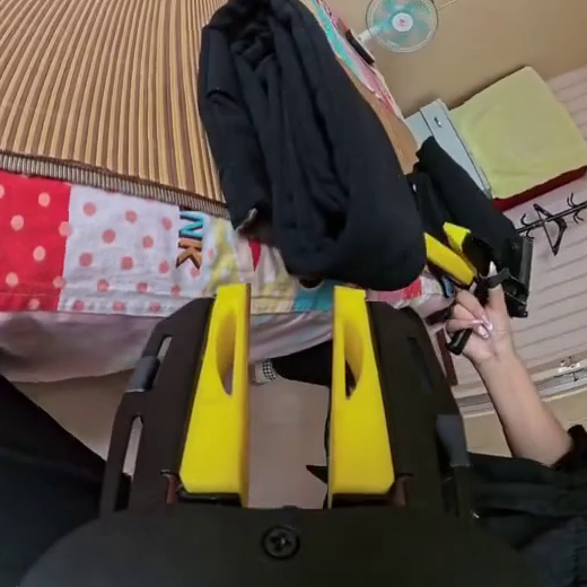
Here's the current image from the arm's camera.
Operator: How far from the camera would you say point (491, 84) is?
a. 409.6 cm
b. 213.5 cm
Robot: b. 213.5 cm
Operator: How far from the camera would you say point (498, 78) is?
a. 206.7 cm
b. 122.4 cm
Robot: a. 206.7 cm
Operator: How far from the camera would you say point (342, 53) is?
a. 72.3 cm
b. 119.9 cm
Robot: b. 119.9 cm
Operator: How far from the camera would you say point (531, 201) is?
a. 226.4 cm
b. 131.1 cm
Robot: a. 226.4 cm
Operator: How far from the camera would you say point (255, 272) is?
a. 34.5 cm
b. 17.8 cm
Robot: a. 34.5 cm
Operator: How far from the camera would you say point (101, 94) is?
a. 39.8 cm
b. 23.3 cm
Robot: b. 23.3 cm
